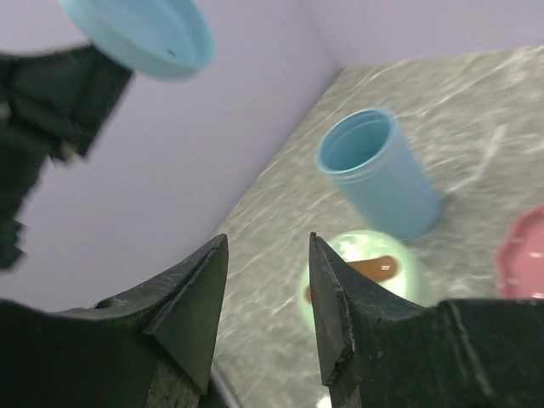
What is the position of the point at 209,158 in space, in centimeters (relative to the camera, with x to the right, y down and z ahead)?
(-15.9, -10.1, 77.2)

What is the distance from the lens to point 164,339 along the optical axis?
0.071 m

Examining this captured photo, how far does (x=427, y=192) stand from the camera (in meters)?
0.430

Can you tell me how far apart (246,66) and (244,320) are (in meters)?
0.552

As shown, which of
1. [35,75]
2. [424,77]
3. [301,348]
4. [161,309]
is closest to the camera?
[161,309]

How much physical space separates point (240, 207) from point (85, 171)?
32.5cm

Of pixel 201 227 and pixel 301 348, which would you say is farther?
pixel 201 227

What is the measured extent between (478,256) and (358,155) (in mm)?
199

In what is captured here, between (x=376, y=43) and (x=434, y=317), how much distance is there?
2.734 ft

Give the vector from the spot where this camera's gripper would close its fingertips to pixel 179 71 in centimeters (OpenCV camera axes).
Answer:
(-6.0, -10.4, 7.0)

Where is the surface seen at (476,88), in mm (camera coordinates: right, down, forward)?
(326, -187, 545)

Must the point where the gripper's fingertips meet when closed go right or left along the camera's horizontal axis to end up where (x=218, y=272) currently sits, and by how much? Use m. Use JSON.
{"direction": "left", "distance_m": 0.018}

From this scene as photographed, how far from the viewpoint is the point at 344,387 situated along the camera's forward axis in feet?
0.229

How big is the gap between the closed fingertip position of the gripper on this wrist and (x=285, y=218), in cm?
50.5

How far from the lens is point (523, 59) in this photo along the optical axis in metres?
0.521

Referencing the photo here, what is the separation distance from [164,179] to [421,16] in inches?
23.99

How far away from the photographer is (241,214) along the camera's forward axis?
0.760 m

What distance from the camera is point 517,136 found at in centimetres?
44.9

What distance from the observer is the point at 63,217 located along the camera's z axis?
64.2 centimetres

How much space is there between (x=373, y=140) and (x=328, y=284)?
40.5cm

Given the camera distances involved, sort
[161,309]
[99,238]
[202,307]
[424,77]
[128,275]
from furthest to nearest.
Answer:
[128,275], [99,238], [424,77], [202,307], [161,309]

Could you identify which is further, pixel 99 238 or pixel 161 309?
pixel 99 238

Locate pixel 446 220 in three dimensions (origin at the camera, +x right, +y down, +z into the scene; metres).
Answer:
(0.222, 0.024, 0.439)

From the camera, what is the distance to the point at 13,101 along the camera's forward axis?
0.677 feet

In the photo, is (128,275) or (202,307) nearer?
(202,307)

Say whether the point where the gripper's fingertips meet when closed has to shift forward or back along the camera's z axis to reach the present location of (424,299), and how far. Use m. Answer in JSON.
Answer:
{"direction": "forward", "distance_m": 0.101}

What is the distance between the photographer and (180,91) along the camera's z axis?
0.704m
